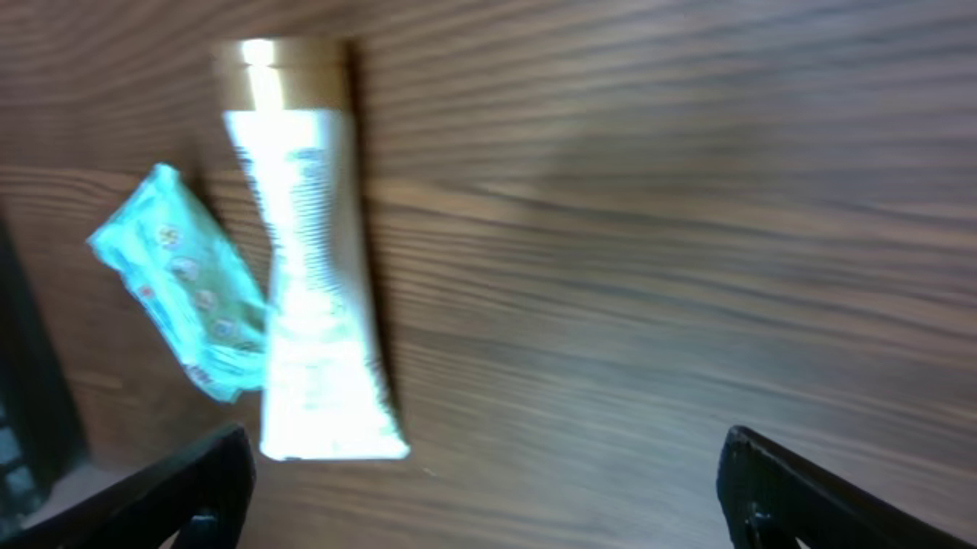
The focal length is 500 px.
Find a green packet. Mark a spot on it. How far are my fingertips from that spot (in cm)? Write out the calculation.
Where the fingertips would meet: pixel (482, 454), depth ~ 9.5 cm
Green packet: pixel (161, 241), depth ~ 25.4 cm
Ahead = object depth - fingertip depth = 25.4 - 9.5 = 15.9 cm
Right of the fingertips ~ -16.7 cm
Down from the fingertips ~ -5.1 cm
Total distance = sqrt(ahead**2 + right**2 + down**2) = sqrt(15.9**2 + (-16.7)**2 + (-5.1)**2) = 23.6 cm
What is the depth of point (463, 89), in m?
0.198
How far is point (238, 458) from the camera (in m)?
0.090
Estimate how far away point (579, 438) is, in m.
0.229
